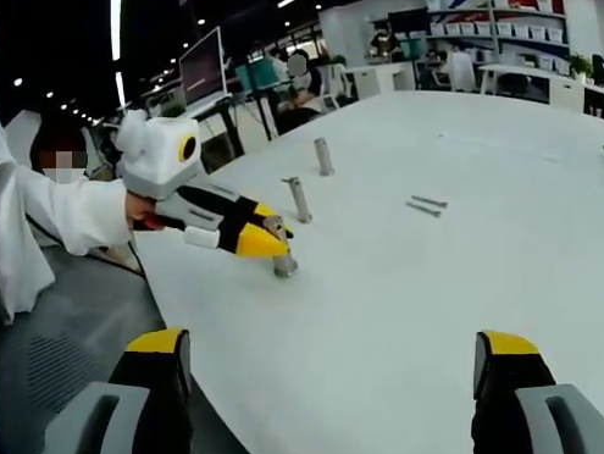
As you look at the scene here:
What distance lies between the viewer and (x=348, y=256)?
27.2 cm

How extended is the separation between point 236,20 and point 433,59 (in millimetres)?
4159

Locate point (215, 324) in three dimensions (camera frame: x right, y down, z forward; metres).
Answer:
(-0.091, 0.100, 0.245)

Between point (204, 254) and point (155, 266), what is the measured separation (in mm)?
100

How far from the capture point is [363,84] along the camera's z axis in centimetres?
312.8

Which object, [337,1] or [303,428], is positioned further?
[337,1]

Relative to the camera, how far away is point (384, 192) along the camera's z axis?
355mm

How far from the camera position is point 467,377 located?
0.431 ft

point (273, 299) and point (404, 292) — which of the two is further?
point (273, 299)

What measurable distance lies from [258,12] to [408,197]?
2.060 meters

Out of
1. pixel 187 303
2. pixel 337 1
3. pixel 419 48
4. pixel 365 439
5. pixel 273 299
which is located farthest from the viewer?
pixel 337 1

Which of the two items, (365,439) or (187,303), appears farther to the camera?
(187,303)

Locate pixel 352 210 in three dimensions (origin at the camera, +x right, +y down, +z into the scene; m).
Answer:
(0.067, -0.022, 0.341)

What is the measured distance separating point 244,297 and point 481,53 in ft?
18.431

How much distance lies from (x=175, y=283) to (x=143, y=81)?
5854 mm

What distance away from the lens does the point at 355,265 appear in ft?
0.848

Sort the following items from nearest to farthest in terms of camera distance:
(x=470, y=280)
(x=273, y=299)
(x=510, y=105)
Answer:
(x=470, y=280) < (x=273, y=299) < (x=510, y=105)

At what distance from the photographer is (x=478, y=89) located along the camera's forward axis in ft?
10.166

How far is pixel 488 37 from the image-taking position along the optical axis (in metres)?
2.836

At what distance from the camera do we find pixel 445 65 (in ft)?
10.144

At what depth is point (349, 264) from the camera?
262 mm

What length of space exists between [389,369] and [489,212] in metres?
0.224

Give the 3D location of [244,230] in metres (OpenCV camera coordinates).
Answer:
(-0.052, 0.003, 0.232)
